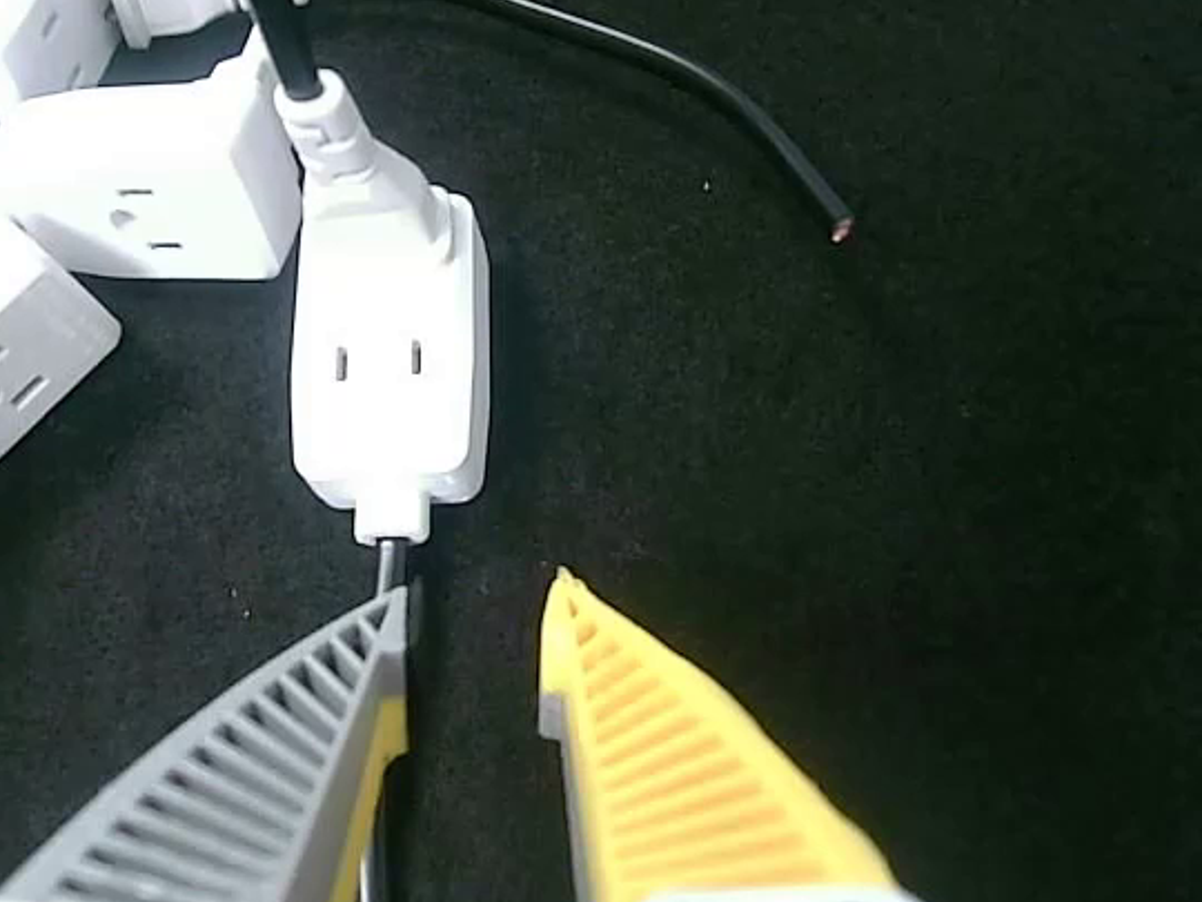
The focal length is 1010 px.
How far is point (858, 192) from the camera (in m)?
0.183
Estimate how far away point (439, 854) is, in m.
0.154
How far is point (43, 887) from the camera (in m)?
0.080
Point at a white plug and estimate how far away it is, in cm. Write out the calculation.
Location: (392, 270)
Endpoints: (380, 143), (398, 534)
Size in pixels = √((398 − 380)² + (534 − 143)²) = 391 px
Actual size ≈ 5.9 cm
Distance from the camera = focal length × actual size / size in pixels = 1010 × 5.9 / 391 = 15.2 cm
